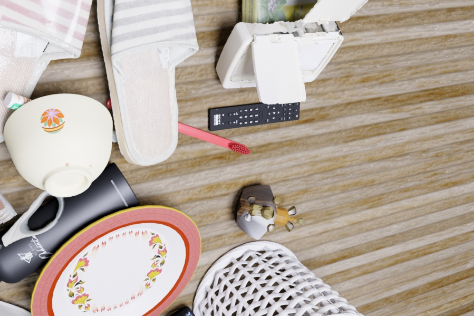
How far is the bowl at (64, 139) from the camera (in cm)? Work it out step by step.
Endpoints: (3, 133), (112, 133)
Real size: about 11.8 cm
Apparent size = 112 - 3 = 109 px
Focal length: about 480 px
Distance = focal length * real size / apparent size = 480 * 11.8 / 109 = 52.0 cm
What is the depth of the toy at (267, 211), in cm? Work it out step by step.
Endpoints: (235, 218), (302, 218)
Real size: about 9.4 cm
Apparent size = 302 - 235 = 67 px
Distance = focal length * real size / apparent size = 480 * 9.4 / 67 = 67.3 cm
